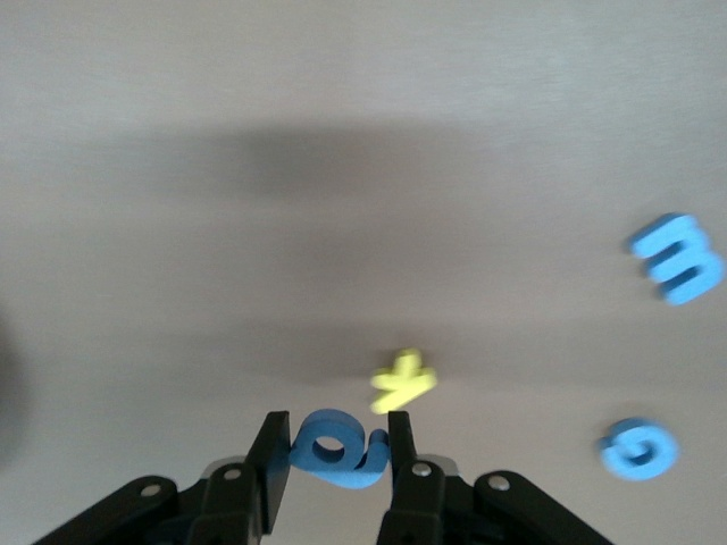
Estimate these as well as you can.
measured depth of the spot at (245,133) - 19.9 centimetres.
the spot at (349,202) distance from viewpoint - 20.3 centimetres.
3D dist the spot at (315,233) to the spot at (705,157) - 16.9 centimetres.
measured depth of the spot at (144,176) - 21.1 centimetres.
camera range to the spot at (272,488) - 12.9 centimetres.
